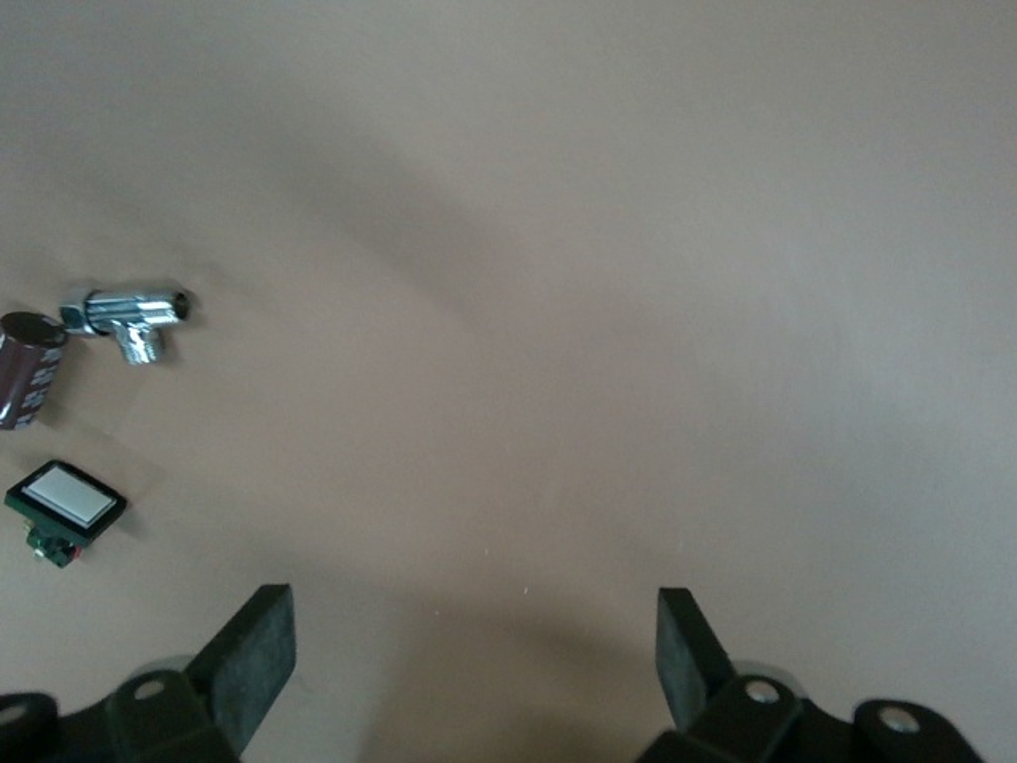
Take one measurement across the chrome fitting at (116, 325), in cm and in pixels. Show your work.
Real size ≈ 5.5 cm
Edges: (64, 325), (175, 325)
Size in the image = 175 − 64 = 111 px
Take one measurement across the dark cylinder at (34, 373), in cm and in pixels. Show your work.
Real size ≈ 6.0 cm
Edges: (34, 313), (34, 418)
Size in the image = 418 − 313 = 105 px
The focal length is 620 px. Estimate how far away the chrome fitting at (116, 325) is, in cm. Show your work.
Depth = focal length × real size / size in the image = 620 × 5.5 / 111 = 30.7 cm
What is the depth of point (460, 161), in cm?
28.9
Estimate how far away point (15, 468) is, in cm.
37.1
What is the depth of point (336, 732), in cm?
43.1
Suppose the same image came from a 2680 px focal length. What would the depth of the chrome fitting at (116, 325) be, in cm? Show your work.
Depth = focal length × real size / size in the image = 2680 × 5.5 / 111 = 132.8 cm
